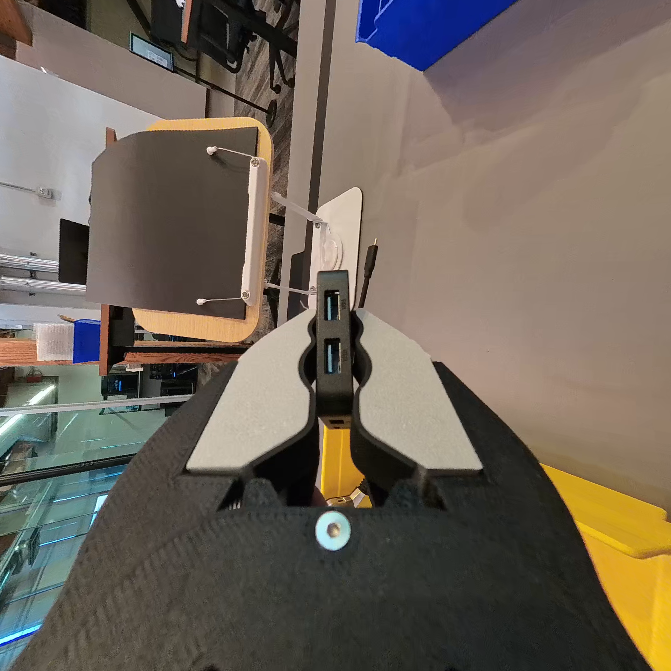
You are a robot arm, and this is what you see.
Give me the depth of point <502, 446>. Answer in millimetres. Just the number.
67

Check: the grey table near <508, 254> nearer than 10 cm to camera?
nope

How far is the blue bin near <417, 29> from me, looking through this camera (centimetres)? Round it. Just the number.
31

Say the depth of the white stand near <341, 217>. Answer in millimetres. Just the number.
524

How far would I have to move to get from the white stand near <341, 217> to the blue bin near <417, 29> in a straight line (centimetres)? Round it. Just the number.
26

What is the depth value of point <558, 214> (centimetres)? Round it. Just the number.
25

